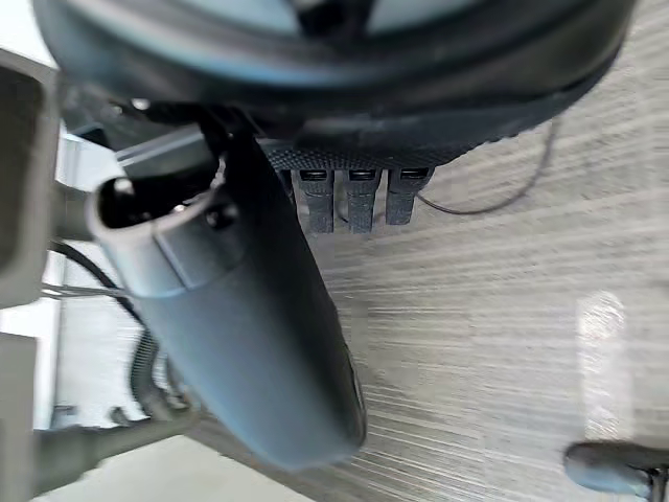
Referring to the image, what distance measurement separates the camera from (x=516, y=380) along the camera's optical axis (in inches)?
22.62

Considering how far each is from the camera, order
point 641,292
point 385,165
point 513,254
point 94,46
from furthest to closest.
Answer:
1. point 513,254
2. point 641,292
3. point 385,165
4. point 94,46

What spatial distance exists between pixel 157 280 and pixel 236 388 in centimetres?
2.5

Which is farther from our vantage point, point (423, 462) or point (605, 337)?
point (423, 462)

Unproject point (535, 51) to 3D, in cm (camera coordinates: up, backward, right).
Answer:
(2.9, -4.4, 2.8)

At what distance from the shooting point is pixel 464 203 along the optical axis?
0.641 metres

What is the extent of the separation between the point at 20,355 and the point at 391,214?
0.375m

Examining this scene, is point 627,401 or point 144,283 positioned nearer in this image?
point 144,283

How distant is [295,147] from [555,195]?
2.013ft

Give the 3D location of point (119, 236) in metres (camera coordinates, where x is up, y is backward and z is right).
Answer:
(0.003, -0.044, -0.031)

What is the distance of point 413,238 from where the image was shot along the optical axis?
0.711 metres

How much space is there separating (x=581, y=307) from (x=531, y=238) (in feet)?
0.450

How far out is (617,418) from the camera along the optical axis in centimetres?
48.3

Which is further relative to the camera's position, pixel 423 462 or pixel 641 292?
pixel 423 462

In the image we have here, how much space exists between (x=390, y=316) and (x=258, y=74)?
0.730 m

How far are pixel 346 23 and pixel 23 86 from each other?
0.444 metres

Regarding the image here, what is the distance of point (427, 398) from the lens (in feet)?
2.228

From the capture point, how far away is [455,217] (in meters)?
0.651

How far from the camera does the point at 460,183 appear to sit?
2.125ft

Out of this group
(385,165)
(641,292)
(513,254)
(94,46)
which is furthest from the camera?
(513,254)

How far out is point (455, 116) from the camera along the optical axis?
0.054 m

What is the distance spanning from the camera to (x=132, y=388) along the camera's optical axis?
52.4cm

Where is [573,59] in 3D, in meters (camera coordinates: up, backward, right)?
(0.030, -0.047, 0.036)
